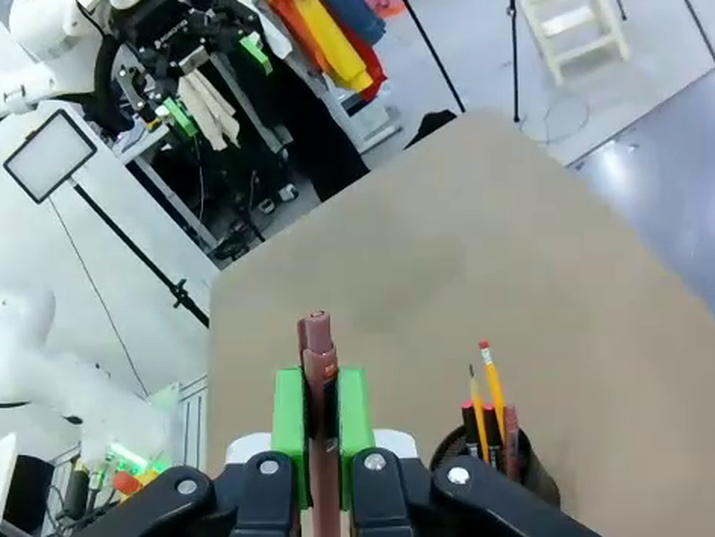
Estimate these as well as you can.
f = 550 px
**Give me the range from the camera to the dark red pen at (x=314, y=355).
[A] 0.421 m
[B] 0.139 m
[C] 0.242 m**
[B] 0.139 m

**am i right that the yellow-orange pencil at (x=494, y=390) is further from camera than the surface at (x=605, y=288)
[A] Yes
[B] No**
[B] No

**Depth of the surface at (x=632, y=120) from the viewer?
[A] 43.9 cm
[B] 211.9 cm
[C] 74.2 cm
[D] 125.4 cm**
[B] 211.9 cm

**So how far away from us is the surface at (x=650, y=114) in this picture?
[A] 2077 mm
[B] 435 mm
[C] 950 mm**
[A] 2077 mm

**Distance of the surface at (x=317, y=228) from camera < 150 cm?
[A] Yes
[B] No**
[A] Yes

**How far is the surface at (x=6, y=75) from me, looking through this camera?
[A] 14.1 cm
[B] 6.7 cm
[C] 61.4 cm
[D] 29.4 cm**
[C] 61.4 cm

